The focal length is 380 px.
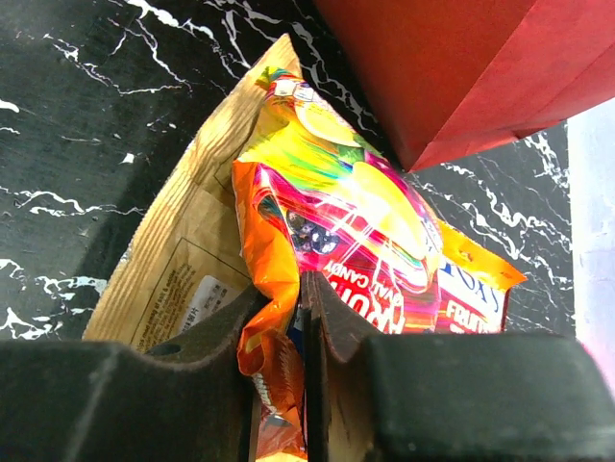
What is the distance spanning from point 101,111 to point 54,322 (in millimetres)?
112

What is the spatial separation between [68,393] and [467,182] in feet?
1.420

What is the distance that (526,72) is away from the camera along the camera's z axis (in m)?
0.182

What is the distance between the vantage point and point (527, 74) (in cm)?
18.5

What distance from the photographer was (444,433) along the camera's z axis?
1.28 inches

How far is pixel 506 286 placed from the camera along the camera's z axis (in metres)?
0.278

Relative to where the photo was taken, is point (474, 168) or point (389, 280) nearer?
point (389, 280)

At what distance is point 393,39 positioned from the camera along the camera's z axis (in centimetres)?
21.4

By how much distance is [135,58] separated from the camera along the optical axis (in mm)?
218

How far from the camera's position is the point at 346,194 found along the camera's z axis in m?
0.157

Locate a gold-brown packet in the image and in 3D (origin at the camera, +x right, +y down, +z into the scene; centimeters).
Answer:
(172, 260), at (-5.9, 1.1, 16.4)

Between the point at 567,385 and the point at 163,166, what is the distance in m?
0.221

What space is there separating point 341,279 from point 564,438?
0.118 metres

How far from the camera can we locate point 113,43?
0.696 ft

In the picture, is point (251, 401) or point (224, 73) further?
point (224, 73)

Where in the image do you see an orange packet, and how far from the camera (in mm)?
(264,256), 129 mm

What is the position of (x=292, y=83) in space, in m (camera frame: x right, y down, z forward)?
(-0.007, -0.070, 0.176)

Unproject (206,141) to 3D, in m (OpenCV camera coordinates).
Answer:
(-0.048, -0.044, 0.176)

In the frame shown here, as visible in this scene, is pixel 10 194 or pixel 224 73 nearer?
pixel 10 194
